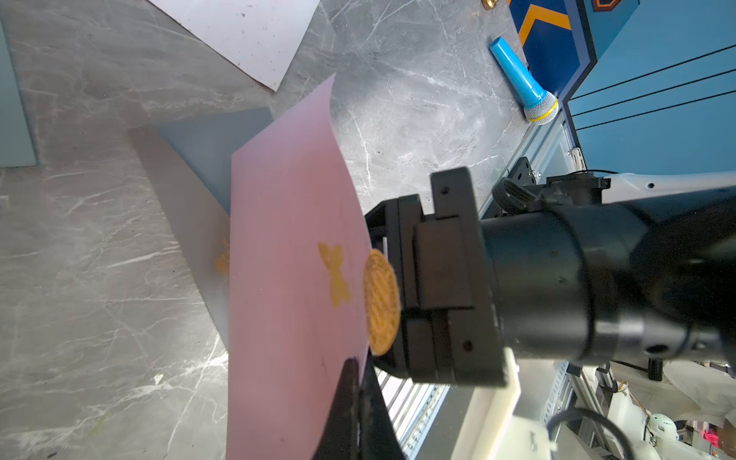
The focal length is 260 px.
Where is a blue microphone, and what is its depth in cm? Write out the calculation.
Location: (540, 102)
Edges: (490, 51), (551, 120)
Size in the image = √((551 − 490)² + (120 − 51)²) = 92 px
Physical size ≈ 16.3 cm
Distance from the camera = focal length × physical size / size in the image = 260 × 16.3 / 92 = 46.1 cm
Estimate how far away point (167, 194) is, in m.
0.21
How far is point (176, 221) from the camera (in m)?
0.21
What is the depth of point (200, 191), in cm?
21.8
